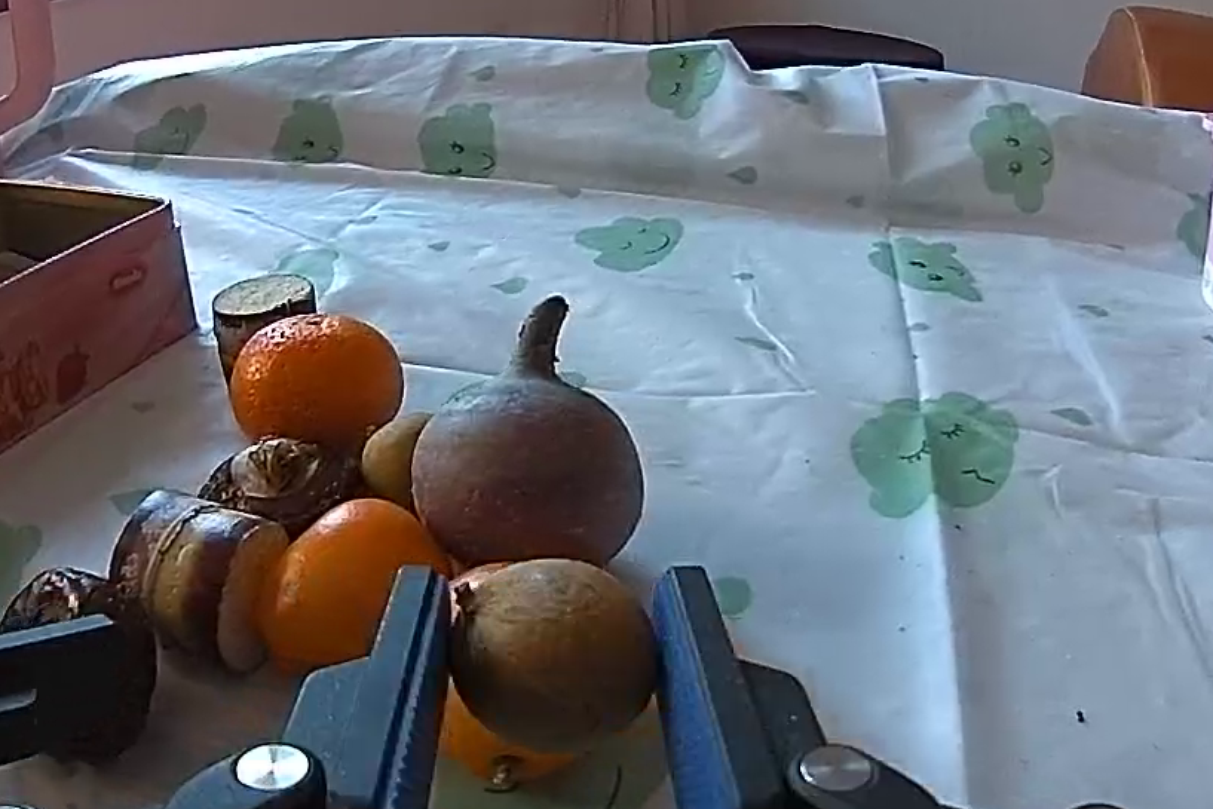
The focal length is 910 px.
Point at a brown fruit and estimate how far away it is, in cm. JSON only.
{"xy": [527, 463], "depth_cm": 17.5}
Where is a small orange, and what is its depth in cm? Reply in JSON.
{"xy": [312, 376], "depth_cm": 22.9}
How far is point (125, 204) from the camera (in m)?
0.321
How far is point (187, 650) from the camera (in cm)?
16.3
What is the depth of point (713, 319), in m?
0.311
